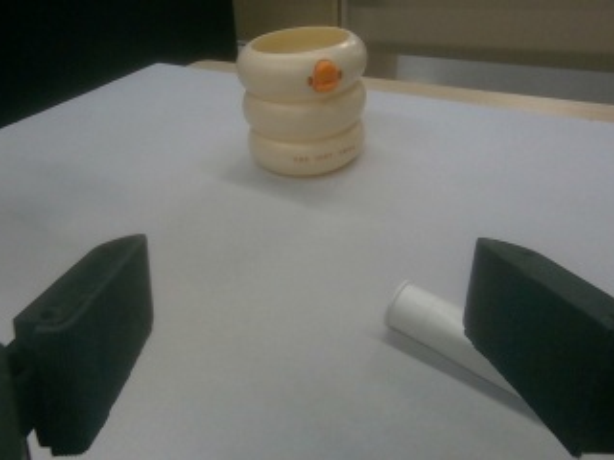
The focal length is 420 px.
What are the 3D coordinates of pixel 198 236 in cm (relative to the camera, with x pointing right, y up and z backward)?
(-8.0, -0.5, -30.0)

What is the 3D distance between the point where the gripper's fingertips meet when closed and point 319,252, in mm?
168

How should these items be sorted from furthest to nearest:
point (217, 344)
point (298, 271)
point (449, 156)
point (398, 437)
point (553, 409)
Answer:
1. point (449, 156)
2. point (298, 271)
3. point (217, 344)
4. point (398, 437)
5. point (553, 409)

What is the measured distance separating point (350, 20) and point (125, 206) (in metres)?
1.809

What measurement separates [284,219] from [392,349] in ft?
0.428

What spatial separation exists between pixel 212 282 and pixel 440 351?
138 mm

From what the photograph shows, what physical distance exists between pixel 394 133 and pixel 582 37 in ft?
4.851

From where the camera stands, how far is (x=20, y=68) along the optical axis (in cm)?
71.6

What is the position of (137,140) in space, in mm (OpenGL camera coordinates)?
(-183, 96, -434)

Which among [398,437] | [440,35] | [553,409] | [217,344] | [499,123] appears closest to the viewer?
[553,409]

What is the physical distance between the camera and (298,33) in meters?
0.364

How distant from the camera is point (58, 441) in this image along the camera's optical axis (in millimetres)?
61

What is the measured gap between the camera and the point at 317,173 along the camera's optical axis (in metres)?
0.350

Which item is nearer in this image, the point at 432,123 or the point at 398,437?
the point at 398,437

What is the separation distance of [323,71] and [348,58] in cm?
2.6

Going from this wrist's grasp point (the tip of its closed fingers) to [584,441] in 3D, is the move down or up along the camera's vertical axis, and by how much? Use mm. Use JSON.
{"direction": "down", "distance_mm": 28}

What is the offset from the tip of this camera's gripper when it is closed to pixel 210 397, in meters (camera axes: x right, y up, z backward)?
(-0.046, -0.075, -0.086)

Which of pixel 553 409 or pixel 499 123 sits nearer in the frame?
pixel 553 409

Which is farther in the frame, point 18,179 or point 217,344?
point 18,179

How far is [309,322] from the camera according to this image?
23.4cm

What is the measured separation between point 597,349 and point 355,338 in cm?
16.4

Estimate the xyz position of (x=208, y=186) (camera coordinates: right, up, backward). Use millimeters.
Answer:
(-86, 37, -354)

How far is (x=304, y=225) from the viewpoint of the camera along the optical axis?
1.003ft

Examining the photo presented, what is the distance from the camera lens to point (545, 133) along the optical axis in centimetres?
39.7

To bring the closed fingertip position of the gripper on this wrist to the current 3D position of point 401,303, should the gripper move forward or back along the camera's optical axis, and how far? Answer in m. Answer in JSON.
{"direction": "forward", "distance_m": 0.100}

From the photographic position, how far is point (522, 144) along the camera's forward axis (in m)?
0.382

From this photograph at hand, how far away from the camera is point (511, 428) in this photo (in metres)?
0.185
